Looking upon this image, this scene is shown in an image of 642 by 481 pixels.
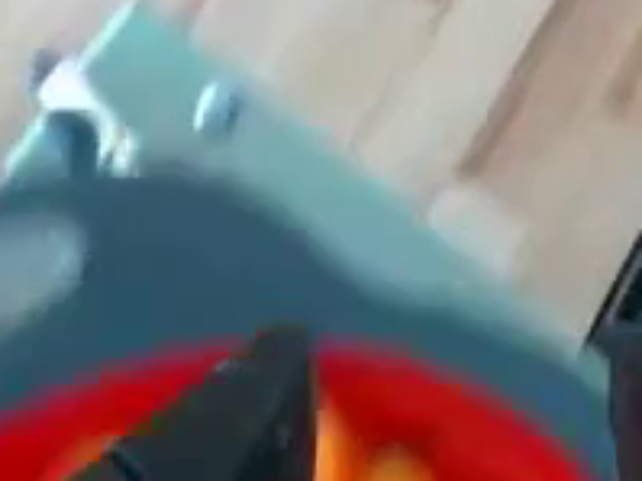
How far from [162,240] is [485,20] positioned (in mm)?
315

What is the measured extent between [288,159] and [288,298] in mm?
87

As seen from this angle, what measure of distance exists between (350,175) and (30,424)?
119 millimetres

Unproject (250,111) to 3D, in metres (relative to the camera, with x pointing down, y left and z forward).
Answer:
(-0.030, 0.016, 0.246)

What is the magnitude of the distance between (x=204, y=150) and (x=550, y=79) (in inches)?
10.04

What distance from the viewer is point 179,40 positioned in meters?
0.24

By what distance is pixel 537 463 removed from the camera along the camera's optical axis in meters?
0.20

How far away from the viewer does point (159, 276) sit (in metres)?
0.16

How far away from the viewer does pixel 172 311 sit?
0.522 feet

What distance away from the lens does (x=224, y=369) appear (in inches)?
3.64

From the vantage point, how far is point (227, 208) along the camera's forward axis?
163 millimetres

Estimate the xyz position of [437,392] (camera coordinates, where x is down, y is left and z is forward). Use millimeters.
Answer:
(27, -21, 187)

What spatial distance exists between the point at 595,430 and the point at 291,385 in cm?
11.3

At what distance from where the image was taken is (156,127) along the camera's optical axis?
238mm

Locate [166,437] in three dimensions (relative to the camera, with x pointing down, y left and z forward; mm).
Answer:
(15, 11, 79)

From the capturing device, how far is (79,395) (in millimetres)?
156

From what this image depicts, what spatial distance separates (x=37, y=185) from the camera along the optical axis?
0.499 feet
